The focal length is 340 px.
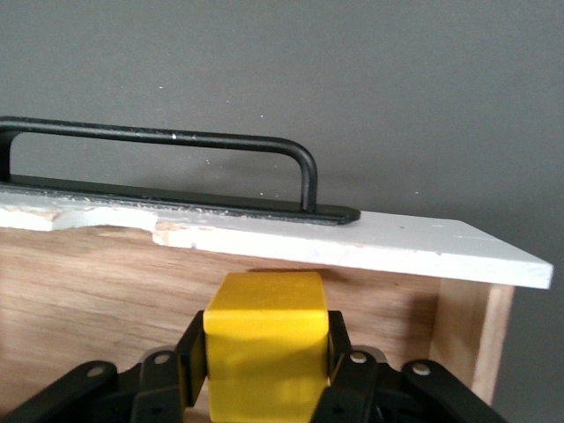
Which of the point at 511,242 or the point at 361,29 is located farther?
the point at 511,242

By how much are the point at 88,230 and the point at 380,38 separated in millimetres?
256

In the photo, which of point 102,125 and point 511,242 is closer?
point 102,125

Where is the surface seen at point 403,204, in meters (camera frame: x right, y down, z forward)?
(0.103, -0.008, 0.296)

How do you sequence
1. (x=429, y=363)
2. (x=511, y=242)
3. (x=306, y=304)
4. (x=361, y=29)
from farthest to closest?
1. (x=511, y=242)
2. (x=361, y=29)
3. (x=306, y=304)
4. (x=429, y=363)

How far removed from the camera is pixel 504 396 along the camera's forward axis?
1.051ft

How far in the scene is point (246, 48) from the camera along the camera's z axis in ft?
0.931

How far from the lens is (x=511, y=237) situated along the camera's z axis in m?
0.294

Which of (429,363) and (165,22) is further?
(165,22)

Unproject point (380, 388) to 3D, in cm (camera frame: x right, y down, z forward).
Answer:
(2.9, 5.4, 10.4)

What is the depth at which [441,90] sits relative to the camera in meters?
0.277

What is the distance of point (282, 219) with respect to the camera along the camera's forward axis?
154 millimetres

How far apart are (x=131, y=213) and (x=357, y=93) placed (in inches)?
8.32

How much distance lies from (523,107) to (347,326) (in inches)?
9.12

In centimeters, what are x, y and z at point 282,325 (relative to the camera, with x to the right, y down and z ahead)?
(-0.1, 4.1, 12.3)

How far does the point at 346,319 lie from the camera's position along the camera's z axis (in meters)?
0.199

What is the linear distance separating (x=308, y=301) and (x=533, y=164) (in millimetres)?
260

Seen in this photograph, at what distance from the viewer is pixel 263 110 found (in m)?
0.292

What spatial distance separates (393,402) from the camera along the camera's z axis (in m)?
0.102

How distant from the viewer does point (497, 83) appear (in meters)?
0.273

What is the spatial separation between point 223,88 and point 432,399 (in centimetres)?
27.0

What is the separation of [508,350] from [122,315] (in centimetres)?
33.0

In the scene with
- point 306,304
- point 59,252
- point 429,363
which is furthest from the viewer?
point 59,252
